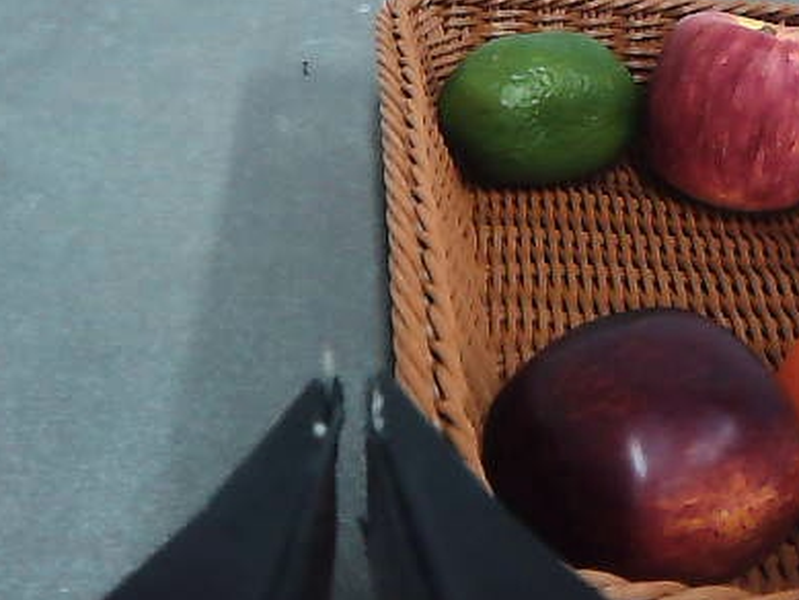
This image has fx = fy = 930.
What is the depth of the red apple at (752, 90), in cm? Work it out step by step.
Physical size ~ 6.7 cm
Opposite edges: (732, 208), (764, 22)
Apparent size = sqrt((764 - 732)**2 + (208 - 22)**2) = 189 px
Distance = focal length * physical size / apparent size = 930 * 6.7 / 189 = 33.0 cm
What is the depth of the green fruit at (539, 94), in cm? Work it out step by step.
Physical size ~ 5.6 cm
Opposite edges: (539, 33), (539, 183)
Apparent size = 183 - 33 = 150 px
Distance = focal length * physical size / apparent size = 930 * 5.6 / 150 = 34.7 cm
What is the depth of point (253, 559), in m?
0.082
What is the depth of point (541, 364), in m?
0.215
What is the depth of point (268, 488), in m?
0.095
